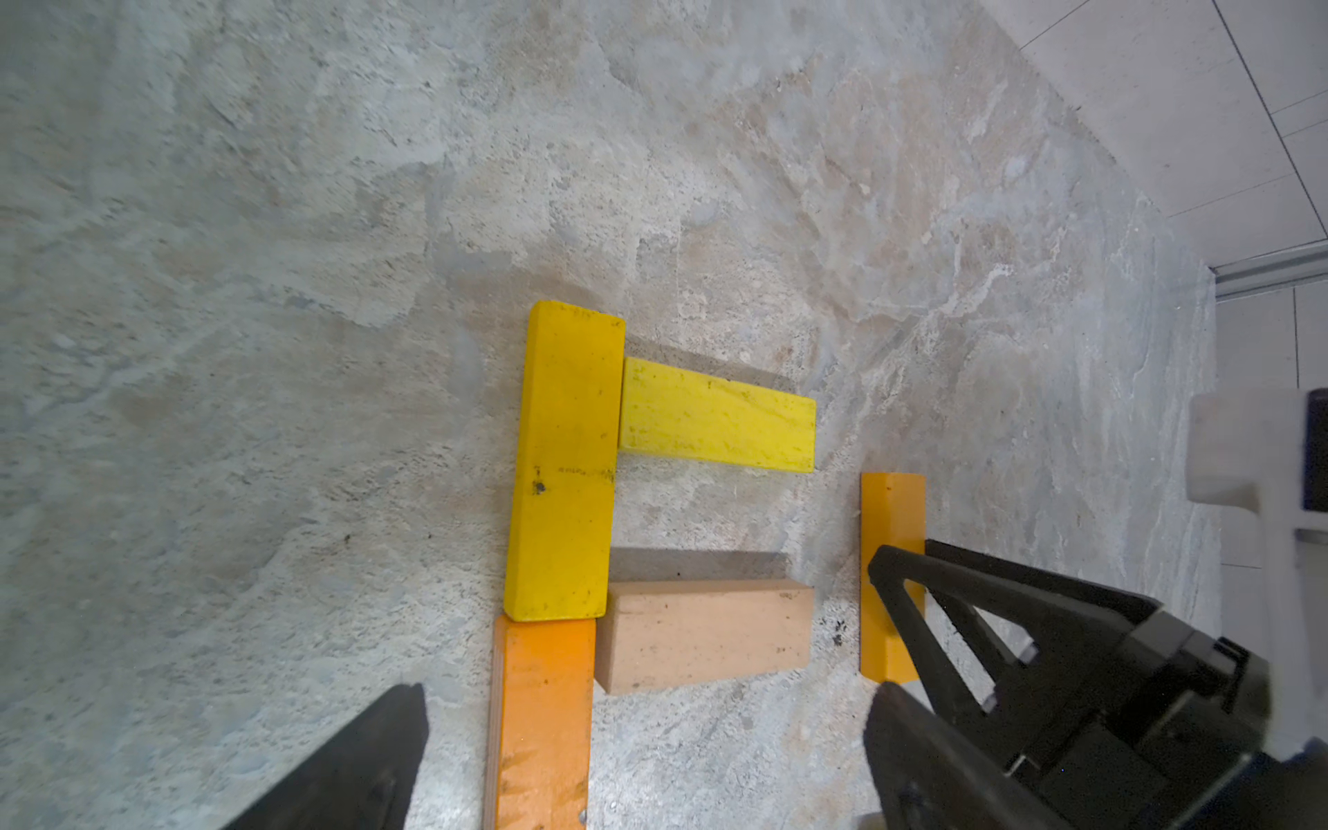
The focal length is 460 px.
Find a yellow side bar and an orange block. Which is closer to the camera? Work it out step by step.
Yellow side bar: at (698, 416), depth ≈ 16.1 cm
Orange block: at (541, 696), depth ≈ 13.4 cm
Comparison: 13.4 < 16.1
Answer: orange block
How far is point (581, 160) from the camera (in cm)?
15.9
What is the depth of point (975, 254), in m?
0.28
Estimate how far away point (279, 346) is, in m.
0.12
